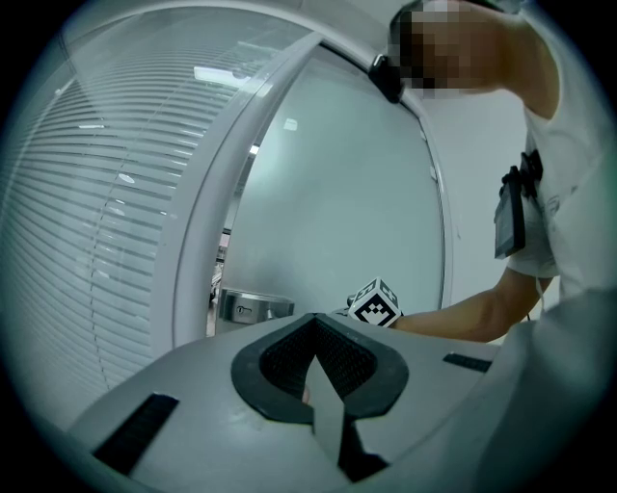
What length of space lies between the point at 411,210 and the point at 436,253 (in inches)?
10.78

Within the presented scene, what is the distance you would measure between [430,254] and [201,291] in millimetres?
774

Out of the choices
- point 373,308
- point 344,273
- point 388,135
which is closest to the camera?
point 373,308

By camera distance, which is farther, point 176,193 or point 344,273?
point 344,273

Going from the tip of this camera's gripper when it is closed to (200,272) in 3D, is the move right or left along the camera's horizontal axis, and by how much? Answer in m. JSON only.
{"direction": "left", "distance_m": 0.148}

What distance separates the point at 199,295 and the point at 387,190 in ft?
1.796

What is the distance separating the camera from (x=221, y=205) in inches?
6.88

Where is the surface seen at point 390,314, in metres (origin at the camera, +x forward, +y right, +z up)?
(0.208, 0.134, -0.115)

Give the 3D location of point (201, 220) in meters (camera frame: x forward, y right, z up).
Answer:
(0.163, -0.142, 0.033)

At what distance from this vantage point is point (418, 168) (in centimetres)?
57.2

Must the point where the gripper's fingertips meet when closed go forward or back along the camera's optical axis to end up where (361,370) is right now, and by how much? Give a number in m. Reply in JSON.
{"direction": "back", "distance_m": 0.049}

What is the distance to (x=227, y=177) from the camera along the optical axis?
17.8 centimetres

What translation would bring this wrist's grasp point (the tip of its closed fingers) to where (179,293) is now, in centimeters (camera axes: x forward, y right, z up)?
(3.5, -17.4, -0.9)

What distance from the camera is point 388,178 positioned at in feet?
1.467

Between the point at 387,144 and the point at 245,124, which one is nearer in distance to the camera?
the point at 245,124

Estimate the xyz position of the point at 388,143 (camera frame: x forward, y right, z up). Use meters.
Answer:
(0.474, 0.316, 0.408)

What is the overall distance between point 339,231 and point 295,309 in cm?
20.6

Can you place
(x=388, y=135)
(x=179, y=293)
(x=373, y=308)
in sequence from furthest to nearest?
(x=388, y=135) → (x=373, y=308) → (x=179, y=293)

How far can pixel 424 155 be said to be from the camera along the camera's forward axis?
2.088 feet

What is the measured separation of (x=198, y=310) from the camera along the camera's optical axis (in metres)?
0.153

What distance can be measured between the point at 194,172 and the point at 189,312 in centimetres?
18.8

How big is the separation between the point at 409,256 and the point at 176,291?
2.028 feet

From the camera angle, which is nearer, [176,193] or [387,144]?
[176,193]

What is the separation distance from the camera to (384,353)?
5.8 centimetres

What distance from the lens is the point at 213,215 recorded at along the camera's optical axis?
0.559 ft

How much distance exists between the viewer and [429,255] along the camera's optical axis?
53.4 centimetres

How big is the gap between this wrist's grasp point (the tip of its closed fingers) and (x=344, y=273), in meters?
0.249
